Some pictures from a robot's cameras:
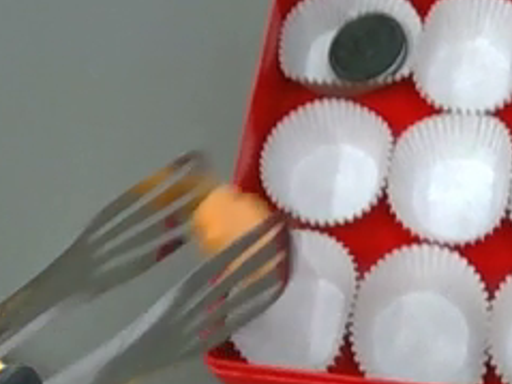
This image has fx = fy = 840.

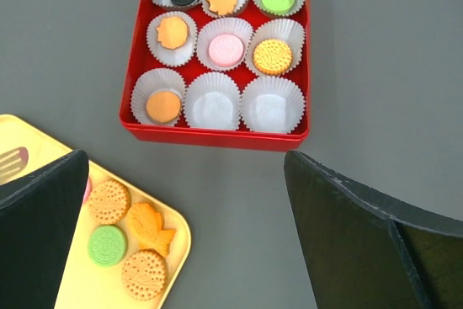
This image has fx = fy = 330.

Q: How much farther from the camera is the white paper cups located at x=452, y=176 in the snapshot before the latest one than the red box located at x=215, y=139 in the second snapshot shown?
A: 10.1 cm
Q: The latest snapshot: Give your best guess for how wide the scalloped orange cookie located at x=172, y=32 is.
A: 4.1 cm
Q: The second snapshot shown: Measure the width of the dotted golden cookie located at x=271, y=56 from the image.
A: 4.7 cm
